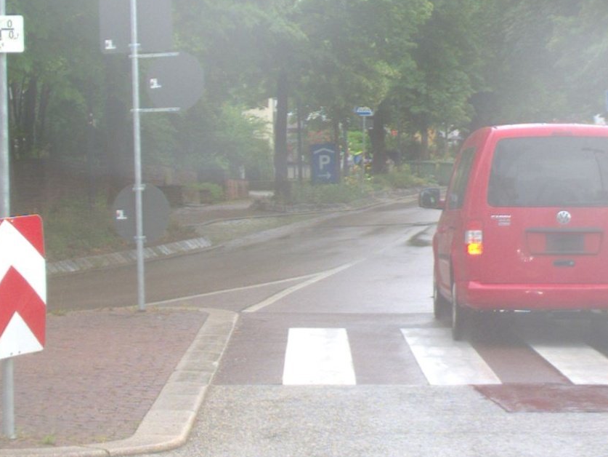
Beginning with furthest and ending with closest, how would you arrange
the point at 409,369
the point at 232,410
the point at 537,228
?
the point at 537,228 → the point at 409,369 → the point at 232,410

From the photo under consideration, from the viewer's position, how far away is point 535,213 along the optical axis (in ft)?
65.4

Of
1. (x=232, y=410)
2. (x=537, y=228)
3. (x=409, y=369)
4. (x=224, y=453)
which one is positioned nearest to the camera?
(x=224, y=453)

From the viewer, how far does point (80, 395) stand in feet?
53.7

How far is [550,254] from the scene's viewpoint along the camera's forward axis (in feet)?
65.4

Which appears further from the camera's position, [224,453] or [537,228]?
[537,228]

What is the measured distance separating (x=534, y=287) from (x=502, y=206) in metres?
0.70

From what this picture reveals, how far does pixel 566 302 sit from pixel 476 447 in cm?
644

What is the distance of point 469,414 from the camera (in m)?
15.4

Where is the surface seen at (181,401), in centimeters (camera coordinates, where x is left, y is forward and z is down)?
(77, 1571, 108)

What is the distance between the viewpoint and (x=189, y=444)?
44.4ft

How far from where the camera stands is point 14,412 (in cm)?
1524

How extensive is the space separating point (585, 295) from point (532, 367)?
758 mm

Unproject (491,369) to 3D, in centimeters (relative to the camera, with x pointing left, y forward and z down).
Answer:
(-138, 1837, 103)

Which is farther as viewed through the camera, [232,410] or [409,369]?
[409,369]

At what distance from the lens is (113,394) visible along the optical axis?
646 inches

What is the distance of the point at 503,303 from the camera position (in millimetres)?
19939

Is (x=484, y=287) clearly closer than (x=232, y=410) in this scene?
No

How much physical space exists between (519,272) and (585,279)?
0.53 m

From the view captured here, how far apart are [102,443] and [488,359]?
20.3 feet

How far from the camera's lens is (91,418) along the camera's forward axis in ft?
44.9

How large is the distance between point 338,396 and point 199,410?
144cm

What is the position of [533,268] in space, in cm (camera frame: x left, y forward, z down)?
(-184, 1995, 32)
